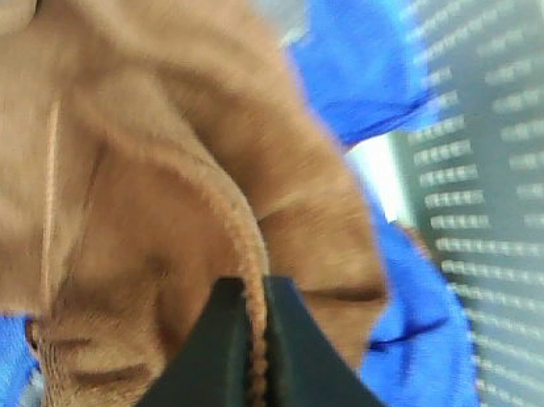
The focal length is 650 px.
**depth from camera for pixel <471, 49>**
0.236 m

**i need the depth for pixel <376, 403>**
0.080 m

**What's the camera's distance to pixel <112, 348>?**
0.221 m

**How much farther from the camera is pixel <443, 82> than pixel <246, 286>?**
0.150 m

